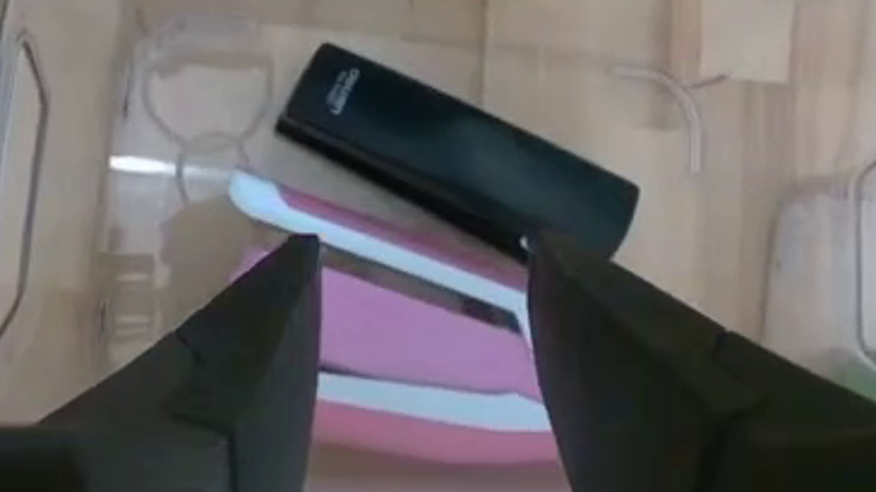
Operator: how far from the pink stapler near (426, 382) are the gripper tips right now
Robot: The fingertips are 0.155m from the pink stapler near (426, 382).
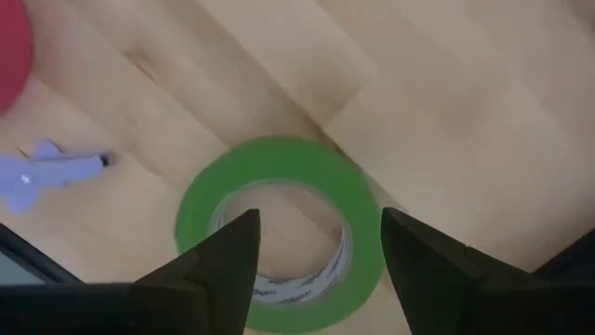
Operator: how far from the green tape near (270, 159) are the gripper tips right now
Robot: The fingertips are 0.060m from the green tape near (270, 159).
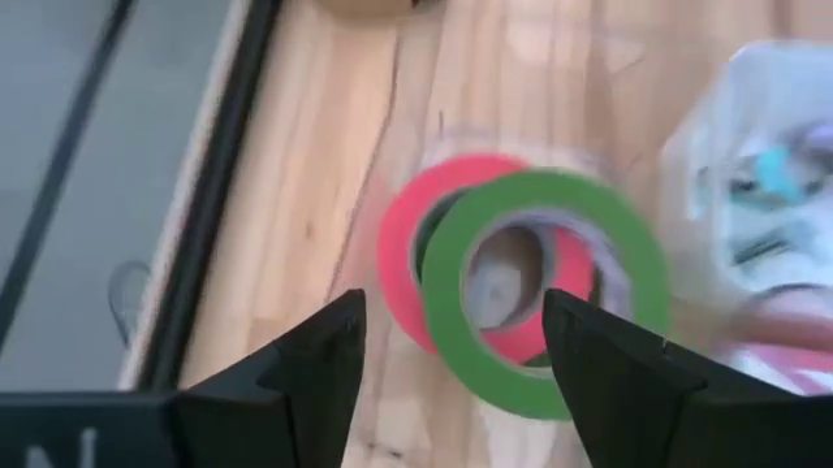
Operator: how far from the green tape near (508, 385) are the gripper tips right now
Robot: The fingertips are 0.086m from the green tape near (508, 385).
